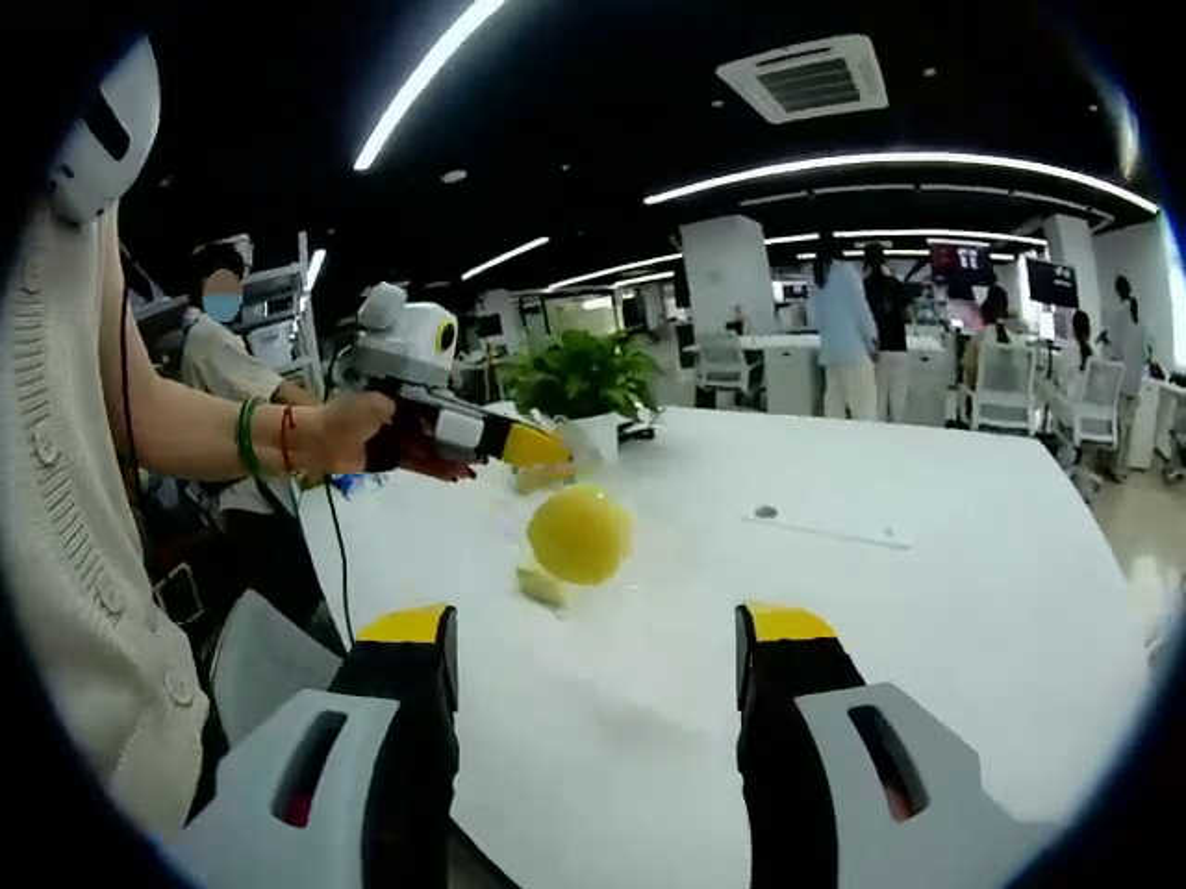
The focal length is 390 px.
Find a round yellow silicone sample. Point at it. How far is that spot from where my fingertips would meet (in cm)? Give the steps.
Where the fingertips would meet: at (628, 597), depth: about 12.8 cm
Round yellow silicone sample: at (579, 532), depth: about 27.6 cm
Ahead = object depth - fingertip depth = 27.6 - 12.8 = 14.8 cm
Right of the fingertips: about -2.3 cm
Down from the fingertips: about 1.3 cm
Distance = sqrt(ahead^2 + right^2 + down^2) = sqrt(14.8^2 + (-2.3)^2 + 1.3^2) = 15.0 cm
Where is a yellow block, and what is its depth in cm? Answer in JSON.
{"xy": [543, 584], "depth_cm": 46.9}
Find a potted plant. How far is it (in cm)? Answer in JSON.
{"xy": [584, 378], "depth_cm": 81.6}
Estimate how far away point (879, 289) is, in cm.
203.8
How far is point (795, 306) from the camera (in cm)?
469.1
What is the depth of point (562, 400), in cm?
84.6
